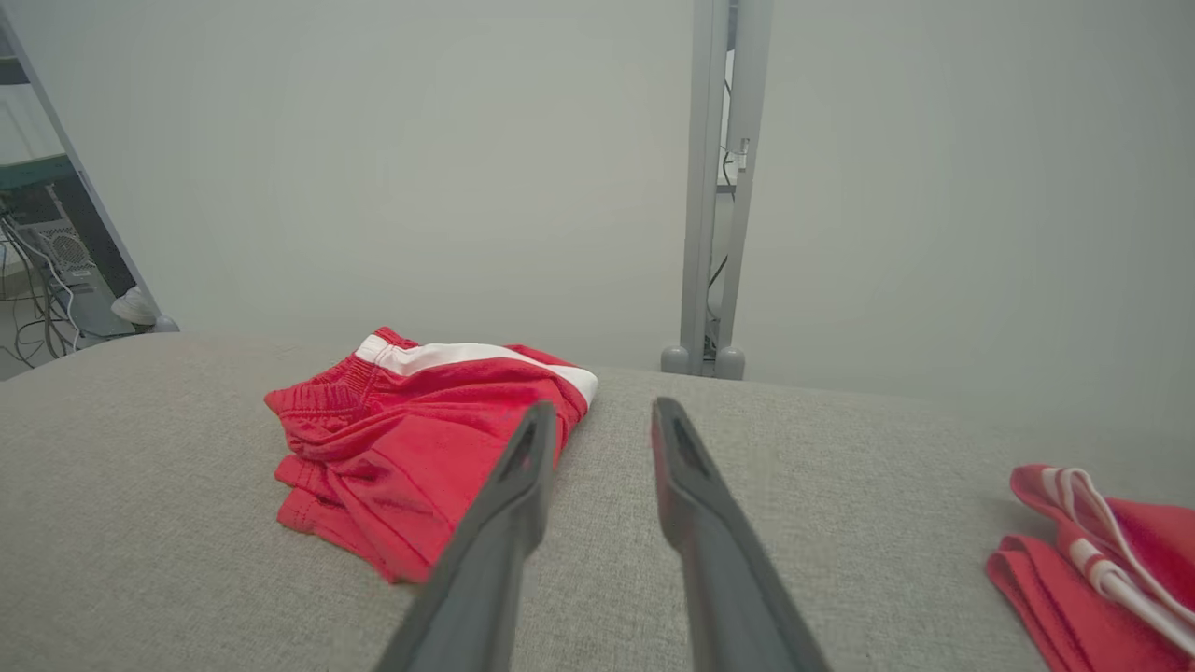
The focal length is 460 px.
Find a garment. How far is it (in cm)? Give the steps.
Position in the image: (400, 423)
Opposite edges: (299, 530), (499, 346)
Size in the image = √((499 − 299)² + (530 − 346)²) = 272 px
Real size ≈ 14.7 cm
Distance = focal length × real size ÷ size in the image = 460 × 14.7 ÷ 272 = 24.9 cm
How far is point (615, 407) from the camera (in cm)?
31.8
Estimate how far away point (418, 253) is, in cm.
65.7
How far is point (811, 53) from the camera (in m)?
0.452
